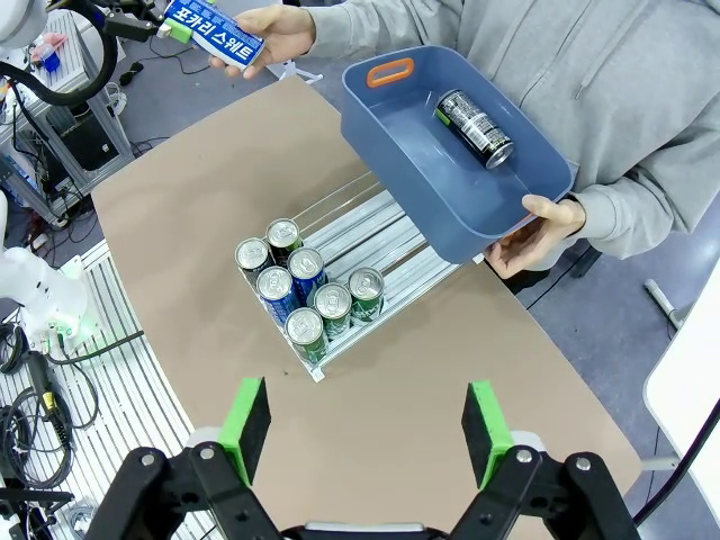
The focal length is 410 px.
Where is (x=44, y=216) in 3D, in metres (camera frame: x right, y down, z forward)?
(-1.584, -0.317, 1.587)

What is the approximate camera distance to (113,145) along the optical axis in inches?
64.90

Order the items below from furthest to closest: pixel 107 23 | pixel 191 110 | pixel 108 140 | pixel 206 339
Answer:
pixel 191 110 > pixel 108 140 > pixel 206 339 > pixel 107 23

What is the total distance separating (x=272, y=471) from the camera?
592 millimetres

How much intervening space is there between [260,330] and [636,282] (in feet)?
6.112

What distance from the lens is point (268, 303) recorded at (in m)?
0.570

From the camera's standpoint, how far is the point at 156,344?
67.0cm

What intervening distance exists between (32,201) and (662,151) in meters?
2.275

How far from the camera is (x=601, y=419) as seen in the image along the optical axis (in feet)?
2.039

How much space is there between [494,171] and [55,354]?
967mm

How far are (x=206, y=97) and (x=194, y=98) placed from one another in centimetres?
8.0

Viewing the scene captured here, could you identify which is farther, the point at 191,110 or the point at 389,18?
the point at 191,110

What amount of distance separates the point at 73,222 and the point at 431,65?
6.568 feet

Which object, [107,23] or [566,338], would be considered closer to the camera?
[107,23]

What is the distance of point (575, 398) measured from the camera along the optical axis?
25.05 inches

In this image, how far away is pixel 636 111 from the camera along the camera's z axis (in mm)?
401

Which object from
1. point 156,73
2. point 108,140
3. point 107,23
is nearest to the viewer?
point 107,23

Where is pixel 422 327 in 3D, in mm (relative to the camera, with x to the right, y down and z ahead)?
(109, 83, 686)

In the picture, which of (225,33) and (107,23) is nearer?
(107,23)

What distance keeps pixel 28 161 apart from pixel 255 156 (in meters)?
1.780

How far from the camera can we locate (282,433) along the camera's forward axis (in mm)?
617

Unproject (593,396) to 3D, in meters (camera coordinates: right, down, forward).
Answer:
(0.431, 0.215, 0.638)

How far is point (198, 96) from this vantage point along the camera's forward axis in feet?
6.846
